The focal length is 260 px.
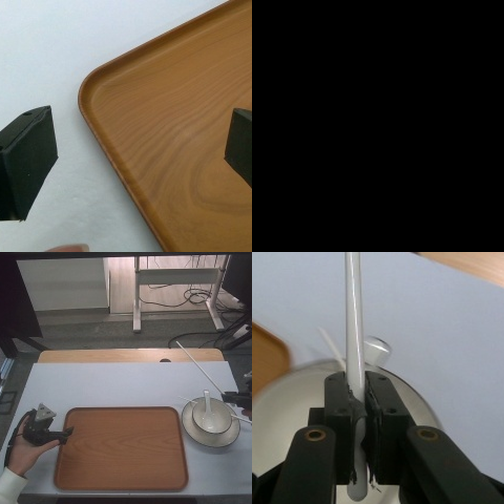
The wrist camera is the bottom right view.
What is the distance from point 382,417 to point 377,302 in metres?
0.27

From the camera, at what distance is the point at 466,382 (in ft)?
0.94

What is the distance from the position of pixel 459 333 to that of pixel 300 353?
18.3 centimetres

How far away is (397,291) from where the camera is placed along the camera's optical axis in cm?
33.9

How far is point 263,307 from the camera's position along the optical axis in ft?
1.03

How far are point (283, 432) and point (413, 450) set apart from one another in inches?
6.39

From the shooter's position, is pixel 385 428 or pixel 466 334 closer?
pixel 385 428

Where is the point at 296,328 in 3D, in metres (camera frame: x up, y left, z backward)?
(0.060, 0.099, -0.303)

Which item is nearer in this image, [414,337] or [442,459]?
[442,459]

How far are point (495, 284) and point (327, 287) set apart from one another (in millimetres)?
211

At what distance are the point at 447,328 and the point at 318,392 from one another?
18.1 centimetres

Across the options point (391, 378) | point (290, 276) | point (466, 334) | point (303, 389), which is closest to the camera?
point (303, 389)

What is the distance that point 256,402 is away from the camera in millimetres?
179

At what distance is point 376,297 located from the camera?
333 mm

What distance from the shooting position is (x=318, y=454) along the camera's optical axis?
6.2 centimetres

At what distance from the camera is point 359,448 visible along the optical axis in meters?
0.09

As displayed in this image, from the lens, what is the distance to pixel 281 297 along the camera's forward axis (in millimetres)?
324

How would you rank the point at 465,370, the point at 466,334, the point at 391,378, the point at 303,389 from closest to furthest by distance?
the point at 303,389, the point at 391,378, the point at 465,370, the point at 466,334

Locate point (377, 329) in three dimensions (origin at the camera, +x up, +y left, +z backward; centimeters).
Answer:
(5.7, 0.2, -30.9)

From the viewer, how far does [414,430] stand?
2.99 inches

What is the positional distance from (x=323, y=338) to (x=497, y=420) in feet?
0.65

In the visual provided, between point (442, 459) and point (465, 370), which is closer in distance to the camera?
point (442, 459)

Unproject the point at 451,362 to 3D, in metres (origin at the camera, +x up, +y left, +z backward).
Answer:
(0.017, -0.077, -0.295)
